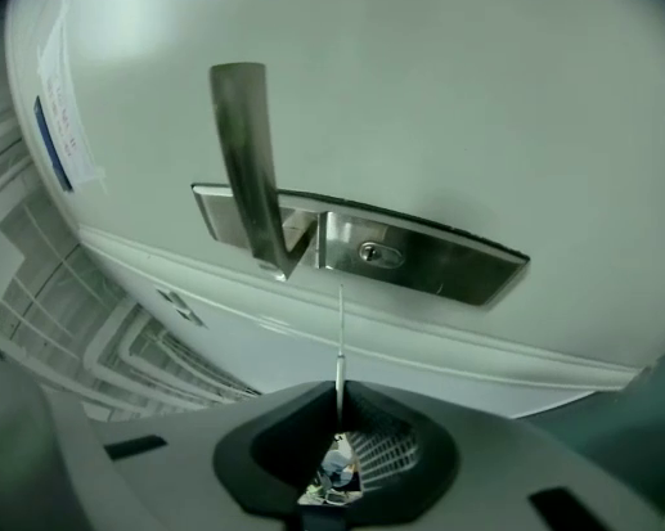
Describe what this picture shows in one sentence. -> A gripper holding a thin, pointed metal tool is in front of a pale door with a metal lever handle and a lock.
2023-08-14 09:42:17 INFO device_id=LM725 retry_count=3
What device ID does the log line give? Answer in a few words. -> LM725
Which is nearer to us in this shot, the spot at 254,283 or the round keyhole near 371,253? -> round keyhole near 371,253
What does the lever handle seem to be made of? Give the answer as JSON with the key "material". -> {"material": "metal"}
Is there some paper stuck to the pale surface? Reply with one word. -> Yes
